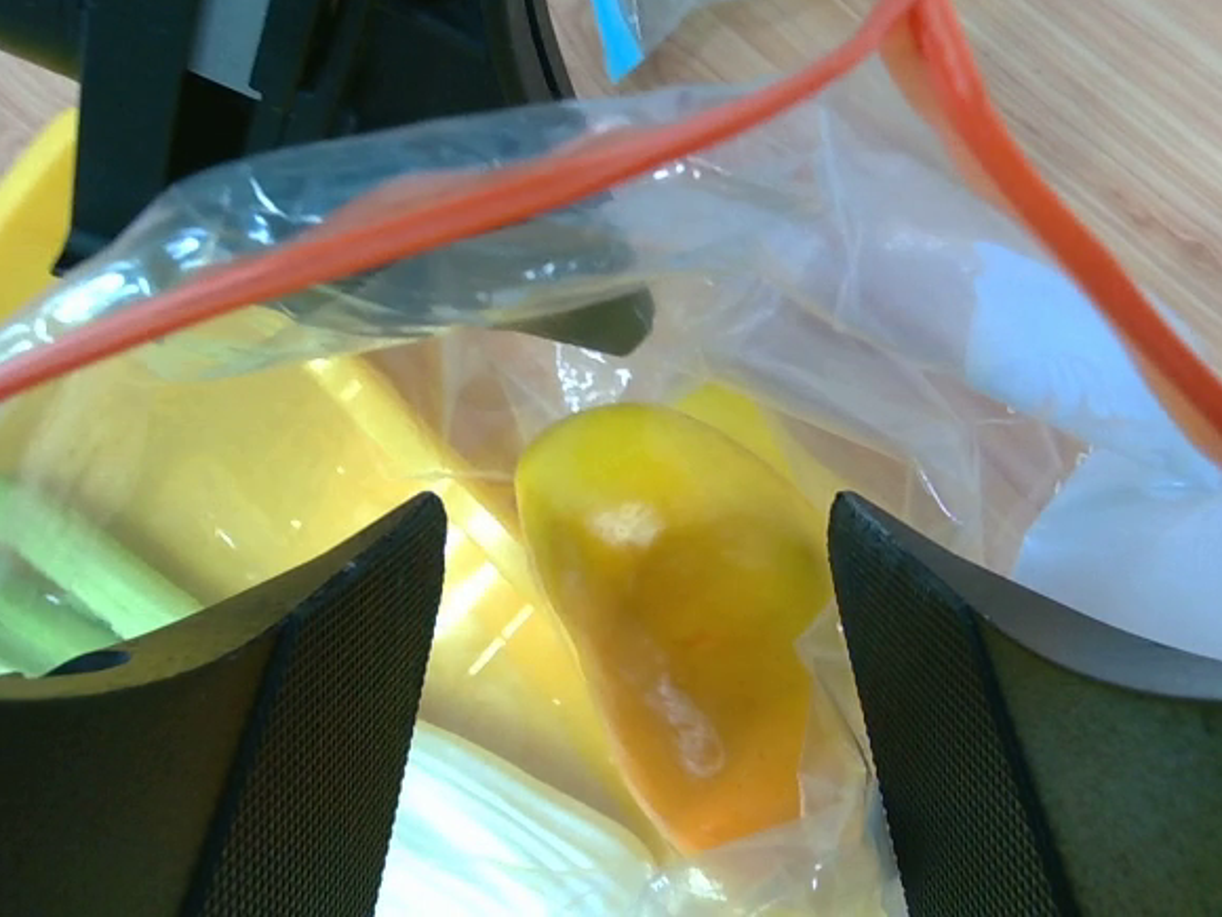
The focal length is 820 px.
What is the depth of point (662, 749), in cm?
14.8
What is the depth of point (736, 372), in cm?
26.4
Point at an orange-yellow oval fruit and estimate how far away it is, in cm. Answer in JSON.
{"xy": [679, 557], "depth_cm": 14.9}
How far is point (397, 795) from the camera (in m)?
0.121
